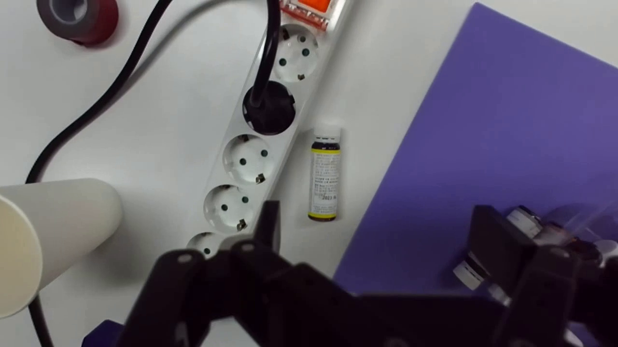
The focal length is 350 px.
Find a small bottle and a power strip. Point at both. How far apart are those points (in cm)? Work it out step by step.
Small bottle: at (325, 180), depth ≈ 28.5 cm
Power strip: at (246, 159), depth ≈ 28.9 cm
Offset in the image plane ≈ 6.6 cm
Depth offset = 28.9 - 28.5 = 0.4 cm
Distance = sqrt(offset in the image plane^2 + depth offset^2) = sqrt(6.6^2 + 0.4^2) = 6.6 cm
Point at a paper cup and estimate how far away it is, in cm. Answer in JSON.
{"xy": [63, 226], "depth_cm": 24.8}
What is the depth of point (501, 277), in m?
0.135
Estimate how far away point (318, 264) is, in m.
0.323
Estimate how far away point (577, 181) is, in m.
0.290
